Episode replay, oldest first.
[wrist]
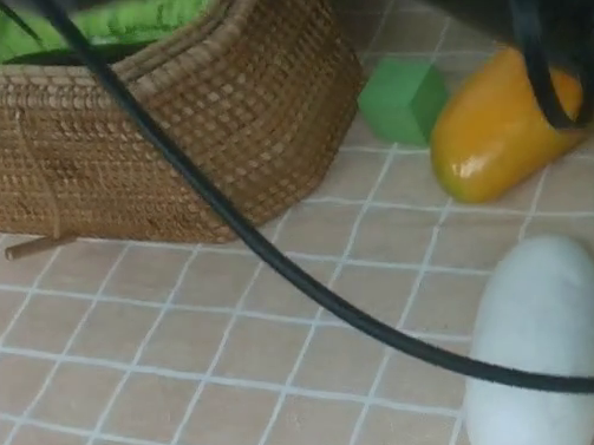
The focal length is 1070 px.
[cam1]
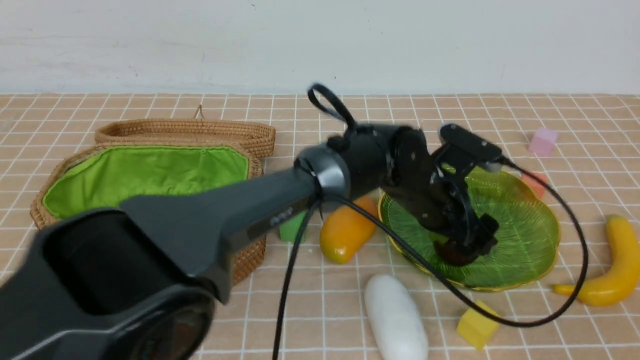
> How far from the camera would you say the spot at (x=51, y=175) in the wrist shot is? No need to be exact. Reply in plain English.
61 cm, roughly.
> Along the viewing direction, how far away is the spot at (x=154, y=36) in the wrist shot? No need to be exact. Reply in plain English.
Approximately 71 cm.
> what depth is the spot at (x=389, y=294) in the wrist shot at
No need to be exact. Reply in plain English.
54 cm from the camera.
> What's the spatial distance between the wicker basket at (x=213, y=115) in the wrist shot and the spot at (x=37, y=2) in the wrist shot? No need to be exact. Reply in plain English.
The distance is about 24 cm.
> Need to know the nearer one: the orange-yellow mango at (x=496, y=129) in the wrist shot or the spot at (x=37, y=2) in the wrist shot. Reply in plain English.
The spot at (x=37, y=2) in the wrist shot.
